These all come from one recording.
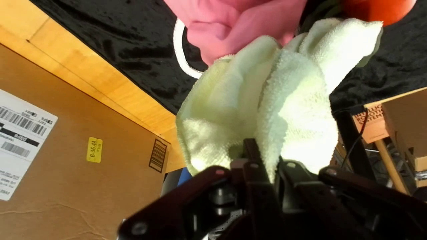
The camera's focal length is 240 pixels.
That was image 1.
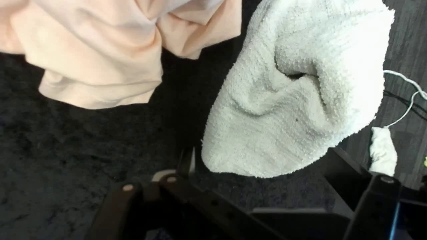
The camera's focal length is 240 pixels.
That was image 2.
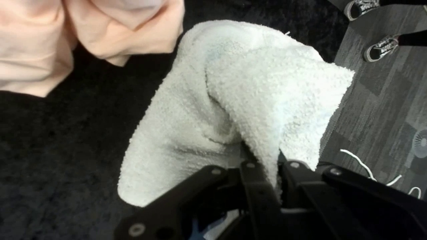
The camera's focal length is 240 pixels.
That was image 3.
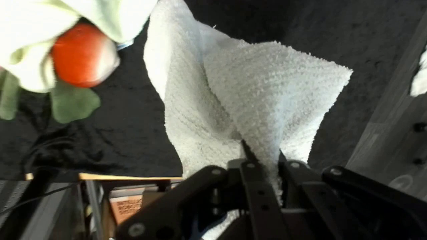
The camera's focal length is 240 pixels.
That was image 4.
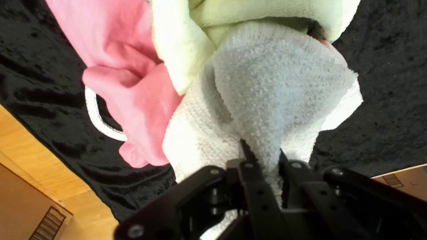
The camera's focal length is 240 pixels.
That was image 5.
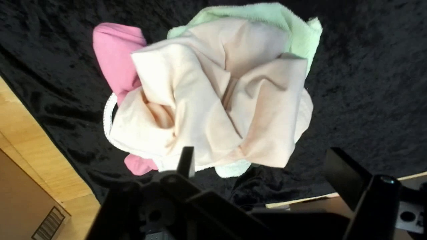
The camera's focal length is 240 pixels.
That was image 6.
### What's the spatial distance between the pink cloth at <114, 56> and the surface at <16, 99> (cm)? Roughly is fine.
25 cm

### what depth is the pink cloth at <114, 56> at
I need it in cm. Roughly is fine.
31 cm

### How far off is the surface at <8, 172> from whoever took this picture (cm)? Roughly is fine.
47 cm

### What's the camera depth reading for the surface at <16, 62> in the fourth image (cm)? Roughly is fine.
25 cm

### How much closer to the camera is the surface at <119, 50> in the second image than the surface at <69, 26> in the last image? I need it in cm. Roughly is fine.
20 cm

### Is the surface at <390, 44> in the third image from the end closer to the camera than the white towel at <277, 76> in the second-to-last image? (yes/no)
No

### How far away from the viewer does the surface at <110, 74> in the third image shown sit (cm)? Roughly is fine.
21 cm

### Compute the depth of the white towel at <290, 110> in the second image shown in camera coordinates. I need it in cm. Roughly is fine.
22 cm

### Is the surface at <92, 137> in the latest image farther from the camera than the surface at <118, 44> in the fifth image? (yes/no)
Yes

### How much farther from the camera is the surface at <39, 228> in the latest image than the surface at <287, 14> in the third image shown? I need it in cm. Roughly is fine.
23 cm

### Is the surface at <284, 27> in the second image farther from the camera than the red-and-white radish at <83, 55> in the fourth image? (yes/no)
No

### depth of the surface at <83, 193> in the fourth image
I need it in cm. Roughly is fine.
158 cm

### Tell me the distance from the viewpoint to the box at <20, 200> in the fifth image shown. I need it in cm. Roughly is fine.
42 cm

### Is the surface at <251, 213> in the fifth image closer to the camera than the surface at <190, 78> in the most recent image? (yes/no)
Yes

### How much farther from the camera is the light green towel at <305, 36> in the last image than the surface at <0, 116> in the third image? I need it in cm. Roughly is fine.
16 cm

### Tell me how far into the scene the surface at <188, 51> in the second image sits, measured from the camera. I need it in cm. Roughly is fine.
21 cm

